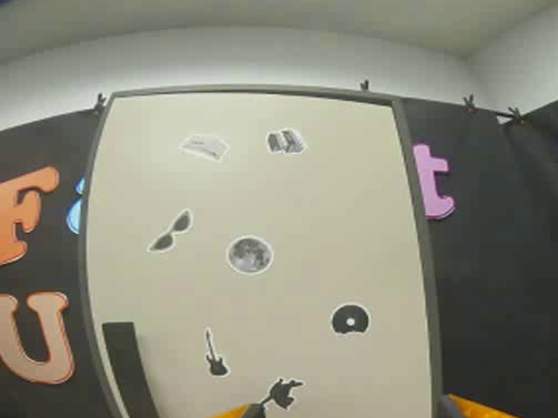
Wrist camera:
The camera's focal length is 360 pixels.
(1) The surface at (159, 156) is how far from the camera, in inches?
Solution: 15.5 in
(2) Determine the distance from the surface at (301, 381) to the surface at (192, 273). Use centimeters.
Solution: 17.5 cm
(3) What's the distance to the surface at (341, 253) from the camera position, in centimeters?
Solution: 38.9 cm
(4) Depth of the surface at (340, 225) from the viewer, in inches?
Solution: 15.7 in
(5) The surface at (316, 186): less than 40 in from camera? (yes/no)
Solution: yes
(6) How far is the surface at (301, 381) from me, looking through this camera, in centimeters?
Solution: 34.3 cm
